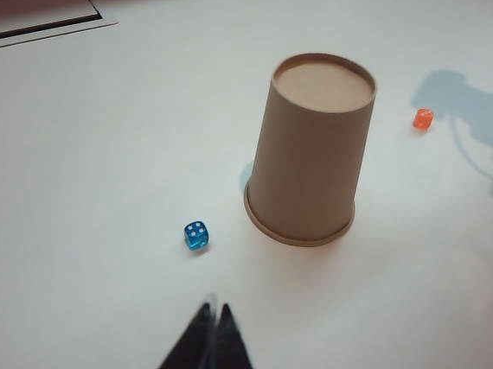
<question>Claim one: the blue die at (197, 236) sits left of the orange die at (424, 119). Claim two: the blue die at (197, 236) sits right of the orange die at (424, 119). Which claim is false, the second claim or the first claim?</question>
<answer>the second claim</answer>
<question>Would pulling the orange die at (424, 119) toward the blue die at (197, 236) mean dragging it to the right in the image?</question>
<answer>no</answer>
